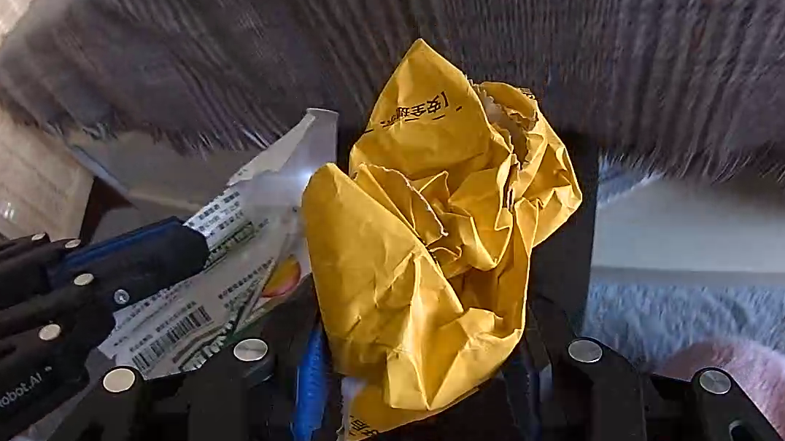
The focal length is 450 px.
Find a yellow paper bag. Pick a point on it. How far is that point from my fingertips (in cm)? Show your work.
Where the fingertips would meet: pixel (417, 280), depth ~ 12.9 cm
Yellow paper bag: pixel (459, 176), depth ~ 9.7 cm
Forward = object depth - fingertip depth = 9.7 - 12.9 = -3.2 cm
Right of the fingertips ~ 0.9 cm
Down from the fingertips ~ -3.2 cm
Total distance = sqrt(forward**2 + right**2 + down**2) = sqrt((-3.2)**2 + 0.9**2 + (-3.2)**2) = 4.6 cm
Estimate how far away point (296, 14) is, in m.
0.175
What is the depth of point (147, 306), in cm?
12.6
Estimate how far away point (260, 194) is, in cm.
15.4
